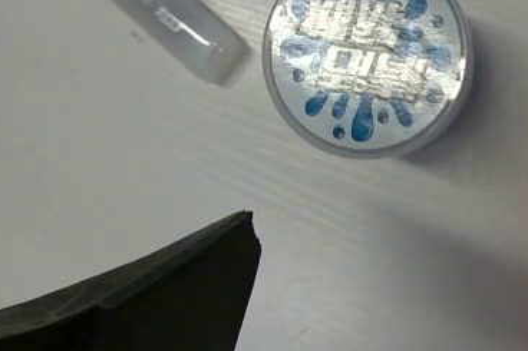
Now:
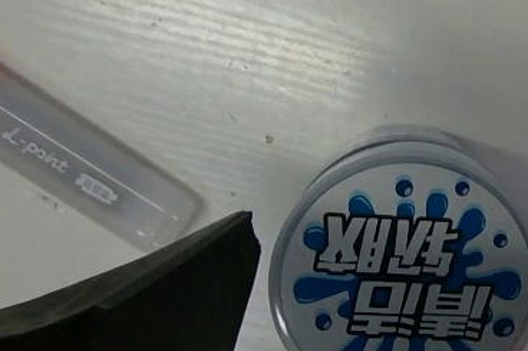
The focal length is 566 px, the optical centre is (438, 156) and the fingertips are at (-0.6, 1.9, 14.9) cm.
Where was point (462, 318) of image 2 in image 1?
[403, 84]
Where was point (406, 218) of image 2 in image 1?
out of view
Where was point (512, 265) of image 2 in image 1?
[447, 44]
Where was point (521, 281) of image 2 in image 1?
[453, 57]
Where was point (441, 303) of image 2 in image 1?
[388, 68]
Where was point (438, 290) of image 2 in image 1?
[386, 58]
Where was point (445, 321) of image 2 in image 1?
[389, 85]
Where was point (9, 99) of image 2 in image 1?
out of view
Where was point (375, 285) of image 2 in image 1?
[339, 50]
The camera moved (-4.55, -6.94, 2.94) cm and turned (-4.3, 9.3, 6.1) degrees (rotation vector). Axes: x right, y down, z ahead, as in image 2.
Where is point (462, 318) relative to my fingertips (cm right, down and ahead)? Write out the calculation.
In image 1: (403, 84)
Lens distortion: small
With the camera's turn undone = (403, 84) rotated by (4.3, -9.3, -6.1) degrees = (298, 47)
Disparity in y = 47 - 318 = -271 px
Pixels from centre = 47 - 156 = -109 px
Depth = (focal length × move down - pixels from centre × move ahead) / disparity = (566 × (-6.94) - (-109) × 2.94) / (-271) = (-3928.04 - (-320.46)) / (-271) = -3607.58 / (-271) = 13.3 cm
Right of the camera = (x - centre x) × depth / focal length = (462 - 438) × 13.3 / 566 = 0.6 cm
Down from the camera = (y - centre y) × depth / focal length = (318 - 156) × 13.3 / 566 = 3.8 cm
Offset = (right, down, depth) - fingertips = (0.6, 3.8, 13.3) - (-0.6, 1.9, 14.9) = (1.2, 1.9, -1.6) cm
Would the fingertips close on that exact spot? maybe
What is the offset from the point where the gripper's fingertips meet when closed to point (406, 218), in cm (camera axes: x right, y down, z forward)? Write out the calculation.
In image 1: out of view, so can't triangulate
Estimated depth ≈ 12.8 cm
Right of the camera = (x - centre x) × depth / focal length = (406 - 438) × 12.8 / 566 = -0.7 cm
Down from the camera = (y - centre y) × depth / focal length = (218 - 156) × 12.8 / 566 = 1.4 cm
Offset = (right, down, depth) - fingertips = (-0.7, 1.4, 12.8) - (-0.6, 1.9, 14.9) = (-0.1, -0.5, -2.1) cm
Would the fingertips close on that exact spot? no
